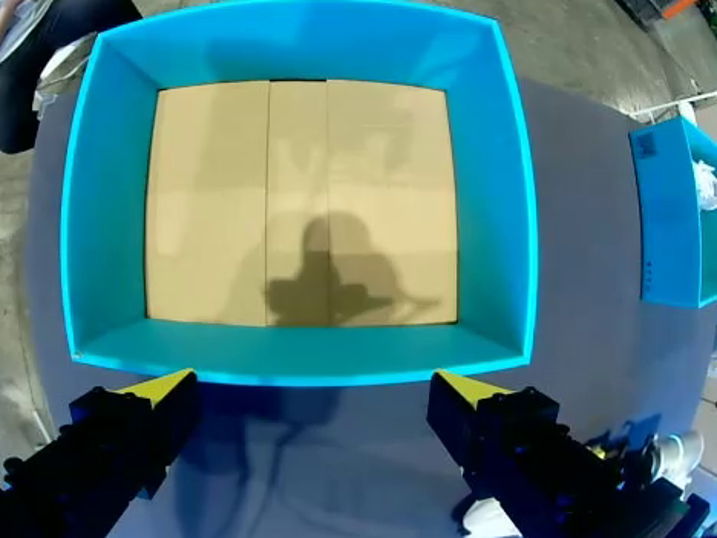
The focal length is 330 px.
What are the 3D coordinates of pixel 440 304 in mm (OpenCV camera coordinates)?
(93, 40, 357)

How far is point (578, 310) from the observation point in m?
0.395

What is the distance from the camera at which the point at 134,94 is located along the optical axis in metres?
0.246

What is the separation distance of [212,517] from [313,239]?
0.432 metres

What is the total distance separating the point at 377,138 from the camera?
339 mm

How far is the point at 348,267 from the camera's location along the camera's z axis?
342mm

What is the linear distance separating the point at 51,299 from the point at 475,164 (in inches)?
21.96

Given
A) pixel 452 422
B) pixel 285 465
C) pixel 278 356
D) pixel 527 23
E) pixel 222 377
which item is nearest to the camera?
pixel 452 422

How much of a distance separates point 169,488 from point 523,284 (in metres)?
0.506

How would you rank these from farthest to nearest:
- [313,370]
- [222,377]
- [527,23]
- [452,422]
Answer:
[527,23] → [313,370] → [222,377] → [452,422]

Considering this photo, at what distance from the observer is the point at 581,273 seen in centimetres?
39.3

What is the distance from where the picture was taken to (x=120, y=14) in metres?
0.543

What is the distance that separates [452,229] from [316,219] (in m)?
0.153

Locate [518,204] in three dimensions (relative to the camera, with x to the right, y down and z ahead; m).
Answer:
(0.130, -0.049, 0.234)

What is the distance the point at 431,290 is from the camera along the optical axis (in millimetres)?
355

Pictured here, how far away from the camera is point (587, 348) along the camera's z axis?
1.323 feet

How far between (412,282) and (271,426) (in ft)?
0.769

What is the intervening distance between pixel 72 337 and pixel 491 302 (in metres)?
0.366

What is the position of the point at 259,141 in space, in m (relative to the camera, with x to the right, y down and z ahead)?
(-0.105, -0.138, 0.321)

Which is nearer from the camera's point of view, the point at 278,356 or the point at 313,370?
the point at 313,370

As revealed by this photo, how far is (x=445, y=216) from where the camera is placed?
1.161 feet

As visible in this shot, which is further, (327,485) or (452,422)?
(327,485)
